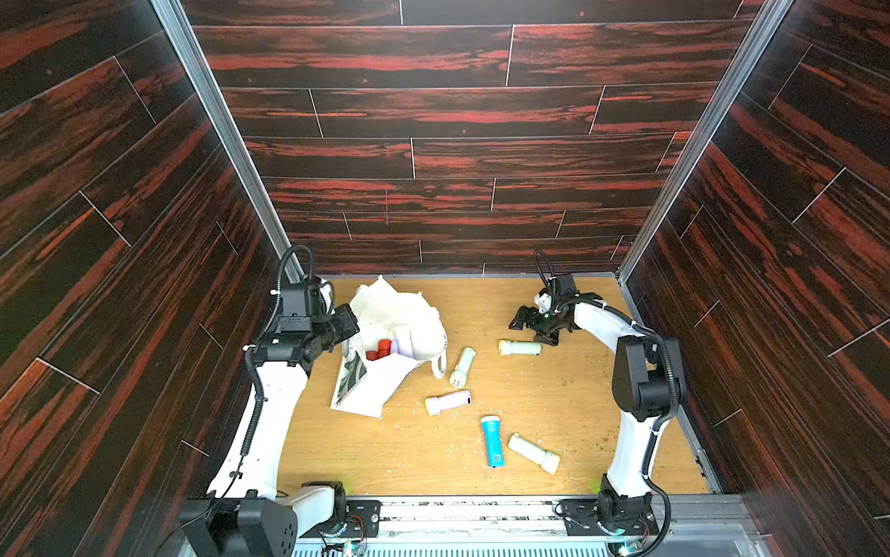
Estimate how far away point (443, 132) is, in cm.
85.1
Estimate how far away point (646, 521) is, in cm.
74.1
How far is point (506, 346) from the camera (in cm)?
99.4
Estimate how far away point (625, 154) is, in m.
0.90
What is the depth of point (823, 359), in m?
0.59
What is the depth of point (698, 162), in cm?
89.5
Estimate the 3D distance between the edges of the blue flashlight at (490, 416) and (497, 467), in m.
0.12
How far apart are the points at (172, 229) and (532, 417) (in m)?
0.93
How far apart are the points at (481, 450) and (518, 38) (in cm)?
92.2
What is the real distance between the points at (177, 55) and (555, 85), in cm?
81.5
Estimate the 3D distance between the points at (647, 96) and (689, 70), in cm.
8.8
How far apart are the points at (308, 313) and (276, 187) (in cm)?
59.3
